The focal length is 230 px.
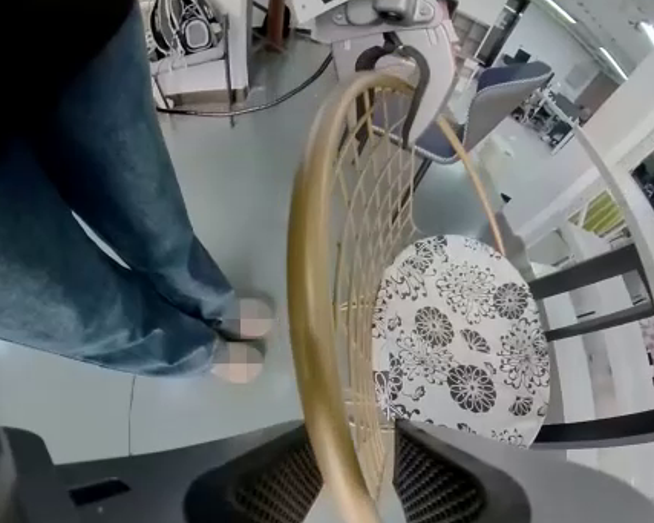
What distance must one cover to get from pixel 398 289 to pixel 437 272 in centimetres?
8.7

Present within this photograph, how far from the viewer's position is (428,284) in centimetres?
36.5

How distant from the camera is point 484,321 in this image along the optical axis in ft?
1.132

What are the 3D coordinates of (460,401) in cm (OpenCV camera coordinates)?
(19.9, 20.5, 27.1)

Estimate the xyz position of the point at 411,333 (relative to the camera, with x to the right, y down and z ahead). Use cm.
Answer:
(12.9, 10.9, 32.6)

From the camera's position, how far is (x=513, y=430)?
0.750ft

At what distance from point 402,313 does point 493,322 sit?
186 mm

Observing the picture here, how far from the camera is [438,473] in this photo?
5.7 centimetres

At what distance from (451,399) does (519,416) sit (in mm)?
137

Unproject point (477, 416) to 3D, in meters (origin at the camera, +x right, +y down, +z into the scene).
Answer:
(0.224, 0.227, 0.253)

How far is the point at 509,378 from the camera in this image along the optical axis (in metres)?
0.287

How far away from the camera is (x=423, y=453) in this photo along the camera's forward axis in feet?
0.215

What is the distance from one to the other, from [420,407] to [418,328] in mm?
120

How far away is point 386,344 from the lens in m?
0.308

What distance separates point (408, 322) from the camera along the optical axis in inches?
13.10

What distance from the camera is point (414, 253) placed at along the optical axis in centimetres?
37.1

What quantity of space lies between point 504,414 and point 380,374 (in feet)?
0.732

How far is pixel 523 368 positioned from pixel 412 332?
0.745ft
